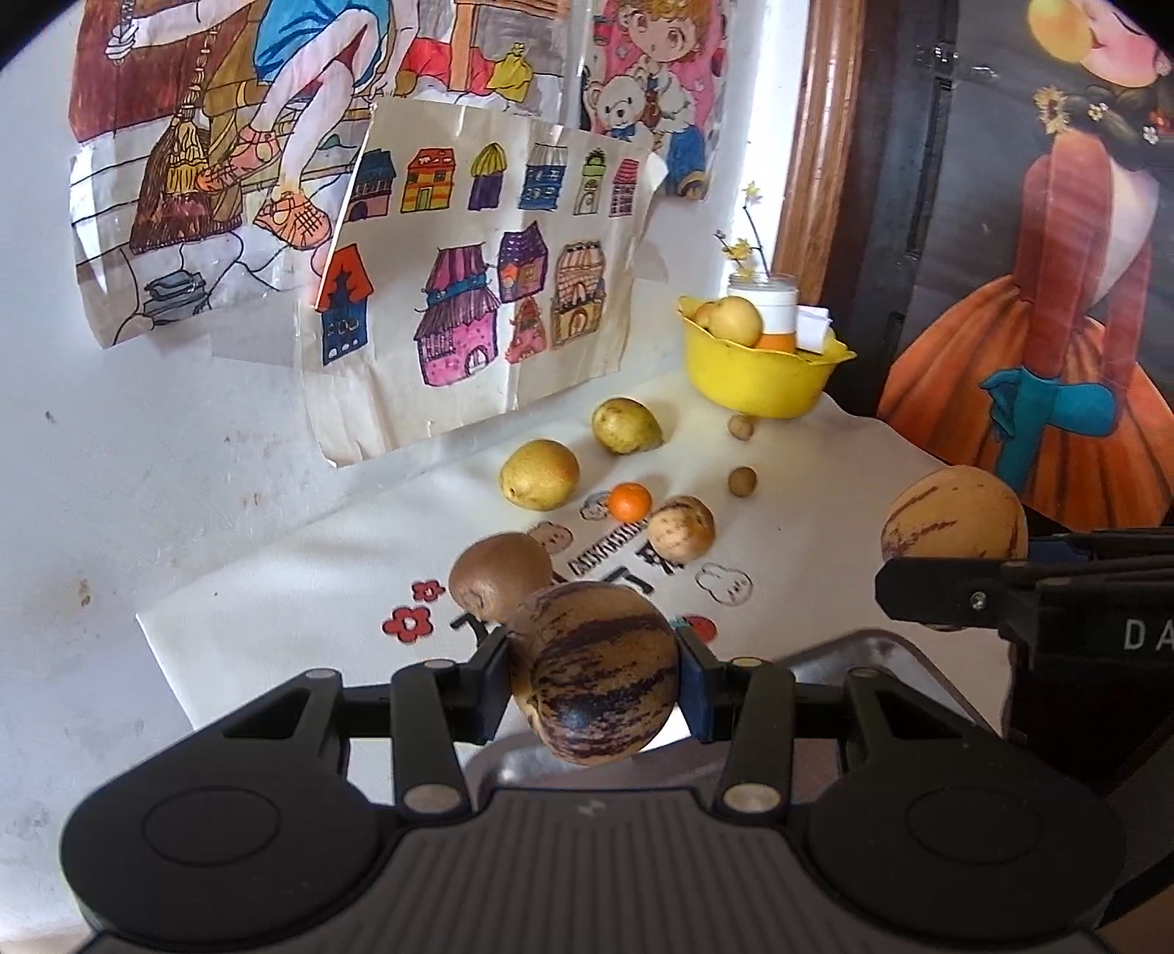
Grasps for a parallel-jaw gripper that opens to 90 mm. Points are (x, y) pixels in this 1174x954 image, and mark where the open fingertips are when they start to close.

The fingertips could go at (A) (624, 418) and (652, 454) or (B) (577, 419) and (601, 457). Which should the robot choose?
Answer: A

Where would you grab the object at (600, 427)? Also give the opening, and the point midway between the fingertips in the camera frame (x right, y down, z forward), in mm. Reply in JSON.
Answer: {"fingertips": [[580, 421], [668, 445]], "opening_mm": 87, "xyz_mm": [29, -71, 504]}

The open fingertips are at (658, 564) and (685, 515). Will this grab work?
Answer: Yes

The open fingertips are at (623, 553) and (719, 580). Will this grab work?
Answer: No

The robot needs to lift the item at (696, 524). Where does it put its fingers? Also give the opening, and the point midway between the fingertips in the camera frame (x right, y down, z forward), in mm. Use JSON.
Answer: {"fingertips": [[634, 527], [725, 554]], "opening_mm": 69, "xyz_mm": [64, 23, 394]}

